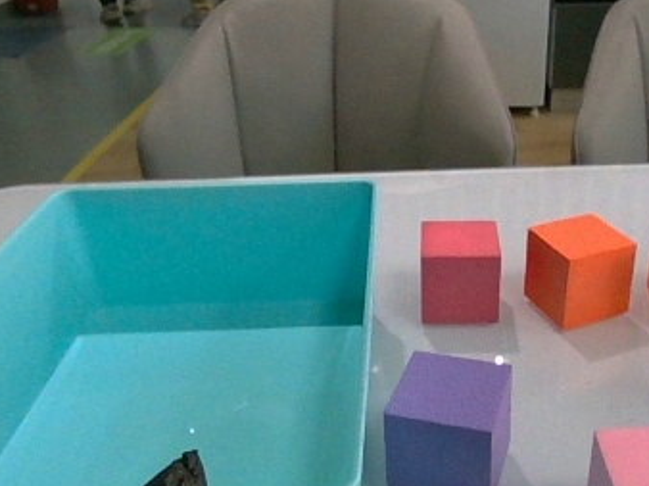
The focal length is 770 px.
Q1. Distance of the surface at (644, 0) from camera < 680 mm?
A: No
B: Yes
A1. A

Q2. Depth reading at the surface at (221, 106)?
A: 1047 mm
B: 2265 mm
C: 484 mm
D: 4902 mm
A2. A

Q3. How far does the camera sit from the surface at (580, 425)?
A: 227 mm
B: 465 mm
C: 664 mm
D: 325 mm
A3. B

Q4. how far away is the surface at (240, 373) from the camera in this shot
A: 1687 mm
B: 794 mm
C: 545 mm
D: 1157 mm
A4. C

